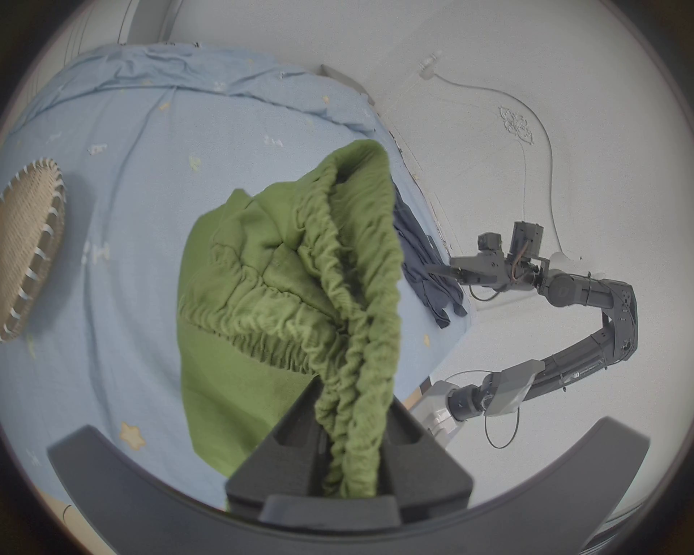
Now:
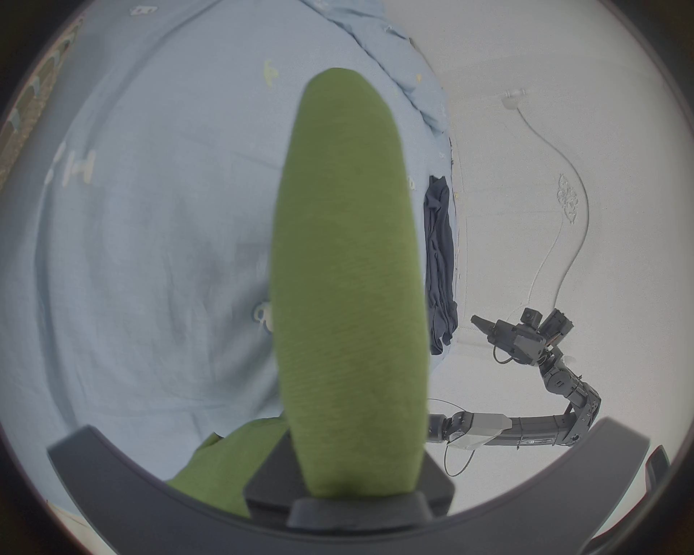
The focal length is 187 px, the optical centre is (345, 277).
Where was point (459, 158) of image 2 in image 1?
[406, 144]
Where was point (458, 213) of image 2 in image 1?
[426, 192]
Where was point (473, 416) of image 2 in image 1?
[500, 375]
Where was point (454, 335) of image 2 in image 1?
[468, 304]
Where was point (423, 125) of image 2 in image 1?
[351, 133]
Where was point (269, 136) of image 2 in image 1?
[207, 202]
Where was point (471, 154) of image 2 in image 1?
[414, 135]
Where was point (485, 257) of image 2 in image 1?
[467, 218]
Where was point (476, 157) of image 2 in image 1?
[419, 136]
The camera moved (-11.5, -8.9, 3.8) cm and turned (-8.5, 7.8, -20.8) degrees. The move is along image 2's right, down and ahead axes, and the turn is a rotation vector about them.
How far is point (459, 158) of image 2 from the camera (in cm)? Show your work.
Same point in image 1: (406, 144)
Lens distortion: too large to triangulate
Depth ≈ 80.6 cm
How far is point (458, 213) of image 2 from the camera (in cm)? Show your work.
Same point in image 1: (426, 192)
Lens distortion: too large to triangulate
Depth ≈ 81.9 cm
